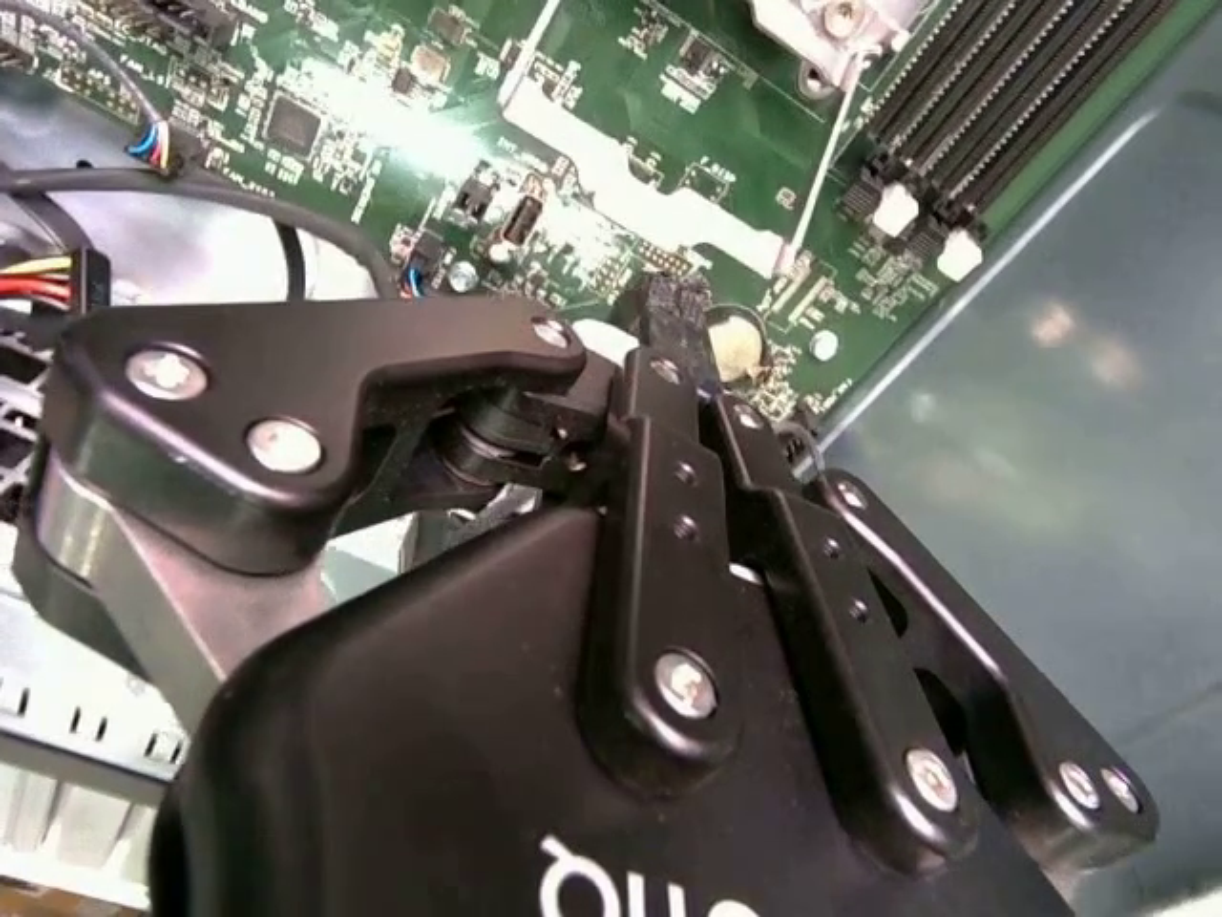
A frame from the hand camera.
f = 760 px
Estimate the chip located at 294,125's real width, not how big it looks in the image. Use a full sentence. The width of the chip located at 294,125 is 1.2 centimetres.
